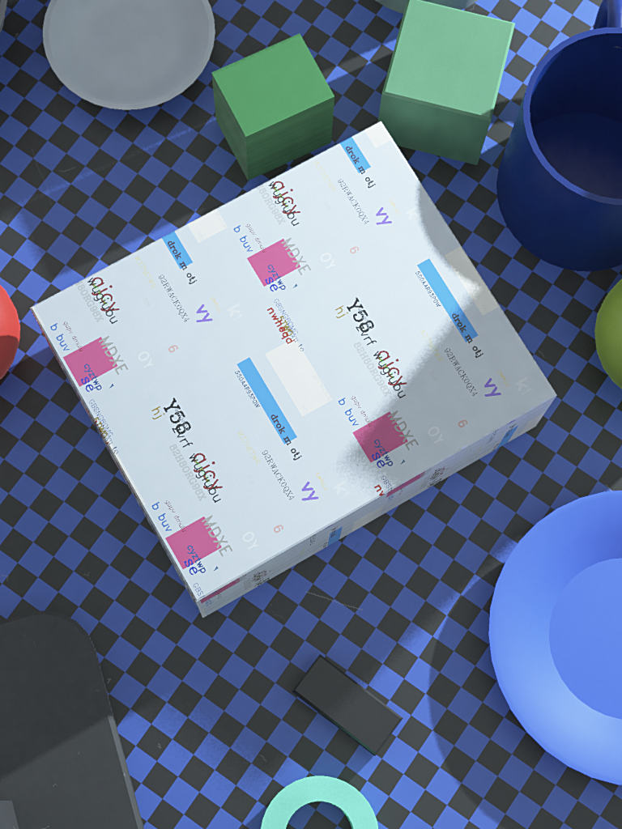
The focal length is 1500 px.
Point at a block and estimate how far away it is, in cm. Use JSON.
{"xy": [347, 705], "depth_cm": 70.8}
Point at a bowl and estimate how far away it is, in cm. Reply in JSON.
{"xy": [128, 48], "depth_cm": 79.9}
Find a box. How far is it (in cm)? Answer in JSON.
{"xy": [293, 366], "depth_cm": 69.7}
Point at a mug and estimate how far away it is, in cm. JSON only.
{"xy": [574, 148], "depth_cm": 79.0}
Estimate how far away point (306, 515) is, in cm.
67.9
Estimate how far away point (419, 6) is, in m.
0.752
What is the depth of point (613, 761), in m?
0.701
